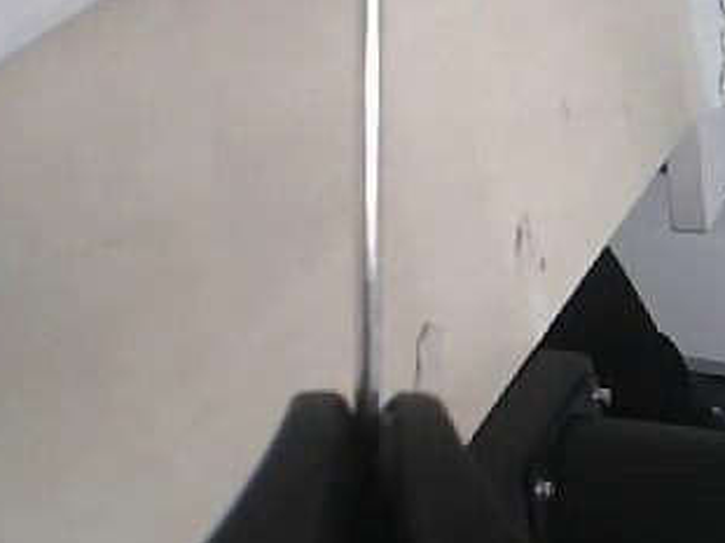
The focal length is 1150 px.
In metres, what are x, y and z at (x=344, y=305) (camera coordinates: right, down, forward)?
(-0.006, 0.011, 0.364)

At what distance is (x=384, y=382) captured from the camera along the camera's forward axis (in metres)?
0.389

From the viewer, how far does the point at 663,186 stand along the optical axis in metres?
0.802

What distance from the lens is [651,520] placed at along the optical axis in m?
0.433

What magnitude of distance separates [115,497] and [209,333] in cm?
4.9

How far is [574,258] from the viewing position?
21.90 inches

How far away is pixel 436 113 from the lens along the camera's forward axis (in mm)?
422

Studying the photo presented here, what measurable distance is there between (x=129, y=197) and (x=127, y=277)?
0.74 inches

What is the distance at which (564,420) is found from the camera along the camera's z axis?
46.7 centimetres

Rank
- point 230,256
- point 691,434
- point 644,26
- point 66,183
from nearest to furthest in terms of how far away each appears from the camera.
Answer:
point 66,183
point 230,256
point 691,434
point 644,26

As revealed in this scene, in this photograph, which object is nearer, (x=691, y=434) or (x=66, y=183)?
(x=66, y=183)

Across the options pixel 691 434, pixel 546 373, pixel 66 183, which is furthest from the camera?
pixel 546 373

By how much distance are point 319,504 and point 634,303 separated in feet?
3.417

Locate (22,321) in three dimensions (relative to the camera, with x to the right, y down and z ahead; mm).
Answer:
(-72, 10, 245)

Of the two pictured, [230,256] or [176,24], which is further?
[230,256]

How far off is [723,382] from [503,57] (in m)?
1.280

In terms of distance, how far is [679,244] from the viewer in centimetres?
153.0

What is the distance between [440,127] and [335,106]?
0.251 ft

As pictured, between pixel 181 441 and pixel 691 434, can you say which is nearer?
pixel 181 441

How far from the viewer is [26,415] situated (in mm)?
248

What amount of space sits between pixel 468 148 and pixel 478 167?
0.011m

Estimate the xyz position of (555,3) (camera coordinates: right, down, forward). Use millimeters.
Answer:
(90, -125, 531)

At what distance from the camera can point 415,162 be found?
40.7 centimetres
